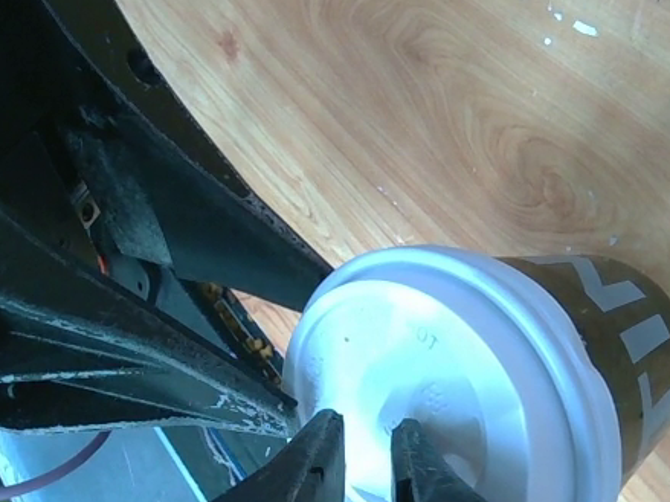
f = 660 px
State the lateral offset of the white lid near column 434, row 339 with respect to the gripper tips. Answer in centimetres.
1.4 cm to the right
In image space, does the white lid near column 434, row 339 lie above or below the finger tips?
above
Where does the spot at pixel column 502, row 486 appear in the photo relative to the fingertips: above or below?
below
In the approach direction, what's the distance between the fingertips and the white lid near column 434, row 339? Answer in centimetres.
~0.6 cm
